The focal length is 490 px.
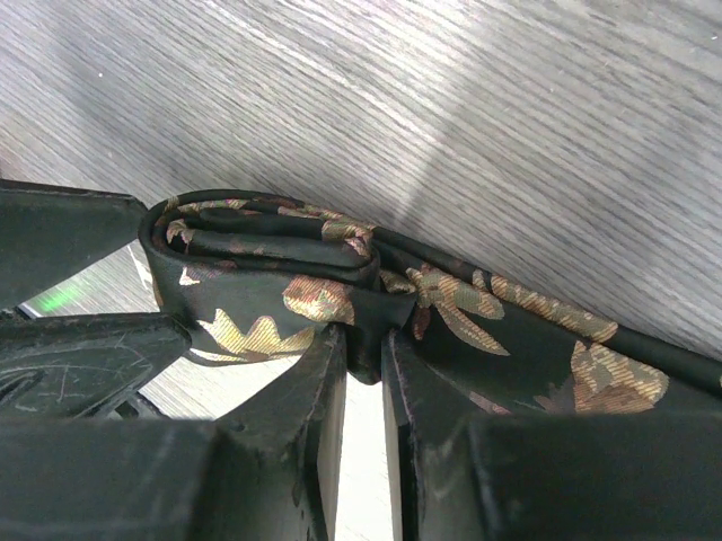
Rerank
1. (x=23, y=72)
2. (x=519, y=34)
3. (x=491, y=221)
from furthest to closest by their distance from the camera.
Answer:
(x=23, y=72), (x=491, y=221), (x=519, y=34)

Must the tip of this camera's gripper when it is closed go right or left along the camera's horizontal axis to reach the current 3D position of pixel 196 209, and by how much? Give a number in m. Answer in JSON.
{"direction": "left", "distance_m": 0.048}

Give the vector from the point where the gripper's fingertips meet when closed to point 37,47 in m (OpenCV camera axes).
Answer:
(-0.117, -0.100, 0.029)

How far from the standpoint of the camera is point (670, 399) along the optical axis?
0.107 meters

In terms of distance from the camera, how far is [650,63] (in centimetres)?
9.0

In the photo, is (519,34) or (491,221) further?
(491,221)

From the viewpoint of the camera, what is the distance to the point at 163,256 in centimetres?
12.8

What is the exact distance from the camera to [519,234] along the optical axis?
0.120m

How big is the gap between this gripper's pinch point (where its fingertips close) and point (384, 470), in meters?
0.080

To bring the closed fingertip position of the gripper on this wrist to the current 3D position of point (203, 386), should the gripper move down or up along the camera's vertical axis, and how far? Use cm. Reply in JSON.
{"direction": "down", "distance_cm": 3.7}

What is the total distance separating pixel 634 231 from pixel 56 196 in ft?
0.537

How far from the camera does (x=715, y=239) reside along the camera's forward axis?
0.323 ft

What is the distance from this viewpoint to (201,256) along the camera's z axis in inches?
5.19

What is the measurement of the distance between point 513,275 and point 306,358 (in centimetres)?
5.7

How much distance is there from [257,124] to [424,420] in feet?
0.342

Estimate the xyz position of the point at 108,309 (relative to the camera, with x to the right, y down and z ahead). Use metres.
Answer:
(-0.128, 0.020, 0.250)

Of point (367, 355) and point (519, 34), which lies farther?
point (367, 355)

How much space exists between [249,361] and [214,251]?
35 millimetres

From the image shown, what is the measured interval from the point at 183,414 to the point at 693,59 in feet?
0.870

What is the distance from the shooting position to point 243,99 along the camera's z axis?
0.143 metres

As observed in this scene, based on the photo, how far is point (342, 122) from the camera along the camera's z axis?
130 millimetres

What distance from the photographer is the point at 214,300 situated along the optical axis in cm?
13.1

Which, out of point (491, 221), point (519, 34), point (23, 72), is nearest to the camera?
point (519, 34)

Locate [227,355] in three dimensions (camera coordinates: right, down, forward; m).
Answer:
(-0.039, 0.025, 0.143)

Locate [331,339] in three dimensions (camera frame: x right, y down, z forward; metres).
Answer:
(-0.007, 0.018, 0.124)

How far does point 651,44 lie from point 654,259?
0.045 metres
